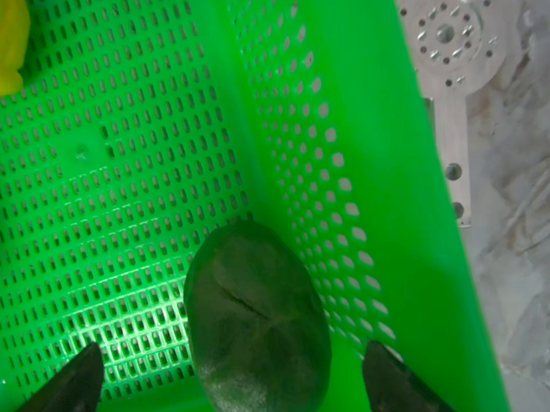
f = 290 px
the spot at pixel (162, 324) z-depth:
15.8 centimeters.
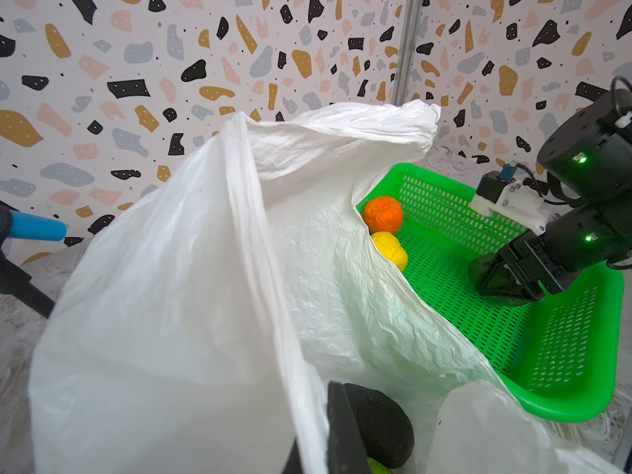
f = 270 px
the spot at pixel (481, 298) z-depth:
38.5 centimeters.
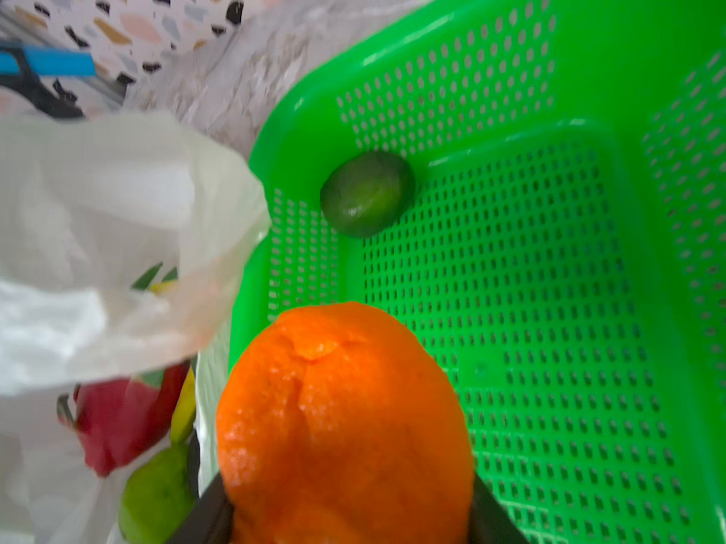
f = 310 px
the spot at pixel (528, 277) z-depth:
20.7 centimeters.
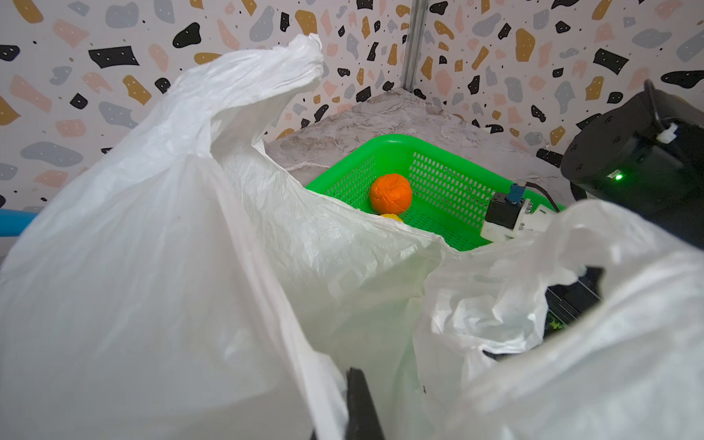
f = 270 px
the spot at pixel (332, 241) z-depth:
23.3 centimeters.
